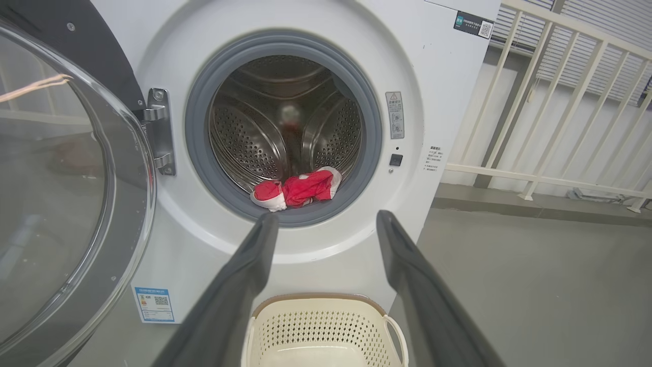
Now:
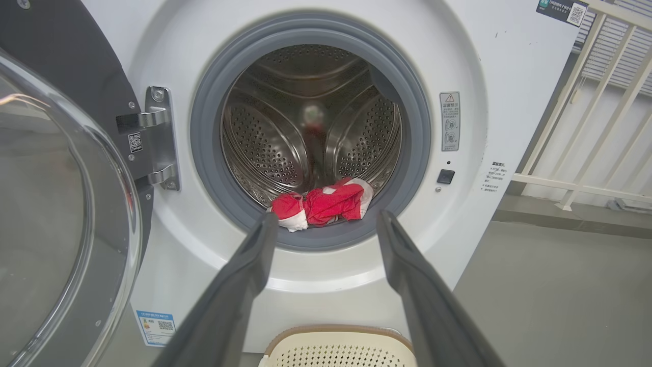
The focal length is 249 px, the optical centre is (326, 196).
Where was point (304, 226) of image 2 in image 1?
[283, 207]
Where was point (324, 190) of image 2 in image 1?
[299, 177]
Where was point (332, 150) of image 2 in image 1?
[308, 145]
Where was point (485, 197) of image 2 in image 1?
[428, 175]
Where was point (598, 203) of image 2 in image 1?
[558, 193]
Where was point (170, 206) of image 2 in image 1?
[167, 189]
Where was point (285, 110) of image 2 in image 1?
[265, 110]
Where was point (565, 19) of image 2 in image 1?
[477, 33]
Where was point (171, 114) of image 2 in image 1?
[169, 111]
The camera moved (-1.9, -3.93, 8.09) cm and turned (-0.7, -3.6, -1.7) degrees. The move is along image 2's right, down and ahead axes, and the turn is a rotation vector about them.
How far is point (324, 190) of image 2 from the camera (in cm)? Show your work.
Same point in image 1: (299, 177)
Lens distortion: small
Corrected for the turn = (299, 177) rotated by (0.7, 3.6, 1.7) degrees = (315, 173)
Parallax in y = 173 - 190 = -17 px
Pixels from centre = 173 - 196 = -23 px
Depth = (focal length · move down - pixels from centre · move ahead) / parallax = (249 · (-3.93) - (-23) · 8.09) / (-17) = (-978.57 - (-186.07)) / (-17) = -792.5 / (-17) = 46.6 cm
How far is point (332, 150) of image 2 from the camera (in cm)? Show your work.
Same point in image 1: (308, 145)
Lens distortion: small
Corrected for the turn = (308, 145) rotated by (0.7, 3.6, 1.7) degrees = (325, 142)
Parallax in y = 142 - 150 = -8 px, too small to triangulate
Estimated depth ≈ 69.3 cm
